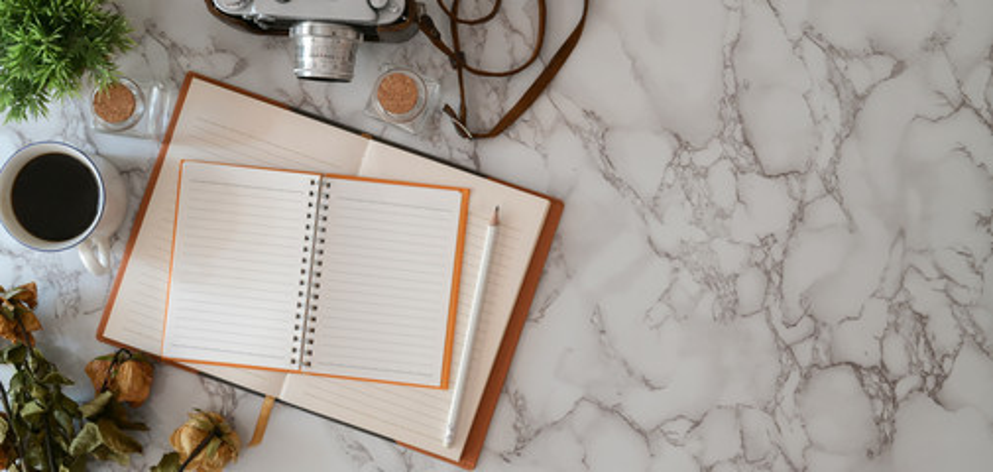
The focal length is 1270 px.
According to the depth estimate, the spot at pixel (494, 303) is 93.3 cm from the camera.
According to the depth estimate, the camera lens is 87.8 cm from the camera.
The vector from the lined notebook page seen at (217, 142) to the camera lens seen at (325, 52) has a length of 12.3 cm.
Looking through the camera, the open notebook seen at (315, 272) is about 93.2 cm away.
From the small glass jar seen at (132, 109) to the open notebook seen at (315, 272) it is 17.8 cm.
